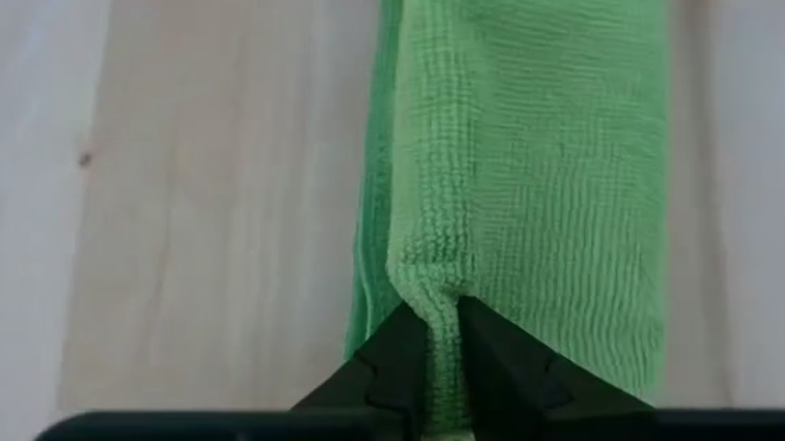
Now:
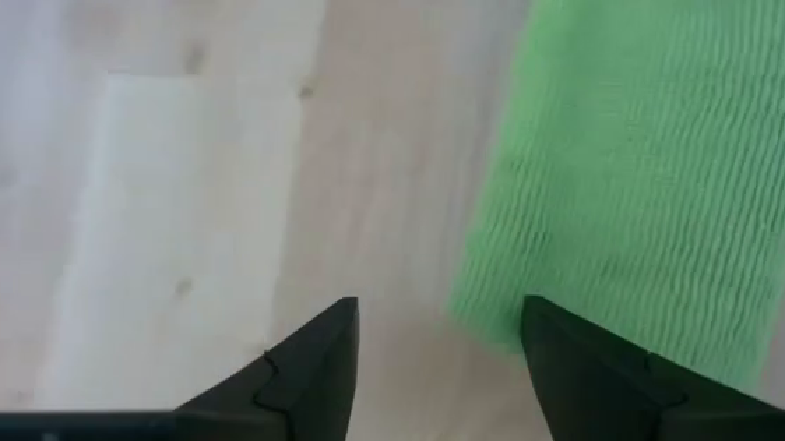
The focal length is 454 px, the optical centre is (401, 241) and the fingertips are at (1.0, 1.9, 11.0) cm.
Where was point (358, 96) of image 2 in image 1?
[150, 163]
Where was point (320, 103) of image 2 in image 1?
[104, 173]
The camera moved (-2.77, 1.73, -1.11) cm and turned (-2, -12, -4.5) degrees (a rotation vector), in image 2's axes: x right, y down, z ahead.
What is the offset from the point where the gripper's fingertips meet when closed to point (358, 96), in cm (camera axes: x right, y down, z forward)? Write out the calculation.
In image 1: (150, 163)
Lens distortion: small
With the camera's turn undone = (150, 163) rotated by (2, 12, 4.5) degrees = (268, 139)
Shift in x = 268 - 358 = -90 px
Pixels from centre = 268 - 401 = -133 px
Depth = (focal length * move right - pixels from centre * move ahead) / shift = (454 * (-2.77) - (-133) * (-1.11)) / (-90) = (-1257.58 - 147.63) / (-90) = -1405.21 / (-90) = 15.6 cm
Right of the camera = (x - centre x) * depth / focal length = (358 - 401) * 15.6 / 454 = -1.5 cm
Down from the camera = (y - centre y) * depth / focal length = (96 - 241) * 15.6 / 454 = -5.0 cm
From the fingertips = (right, down, depth) - fingertips = (-1.5, -5.0, 15.6) - (1.0, 1.9, 11.0) = (-2.5, -6.9, 4.6) cm
Would the fingertips close on that exact spot? no
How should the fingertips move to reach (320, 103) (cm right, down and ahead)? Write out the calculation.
In image 1: (104, 173)
Lens distortion: small
With the camera's turn undone = (104, 173) rotated by (2, 12, 4.5) degrees = (230, 147)
Shift in x = 230 - 320 = -90 px
Pixels from centre = 230 - 401 = -171 px
Depth = (focal length * move right - pixels from centre * move ahead) / shift = (454 * (-2.77) - (-171) * (-1.11)) / (-90) = (-1257.58 - 189.81) / (-90) = -1447.39 / (-90) = 16.1 cm
Right of the camera = (x - centre x) * depth / focal length = (320 - 401) * 16.1 / 454 = -2.9 cm
Down from the camera = (y - centre y) * depth / focal length = (103 - 241) * 16.1 / 454 = -4.9 cm
From the fingertips = (right, down, depth) - fingertips = (-2.9, -4.9, 16.1) - (1.0, 1.9, 11.0) = (-3.9, -6.8, 5.1) cm
Would the fingertips close on that exact spot? no
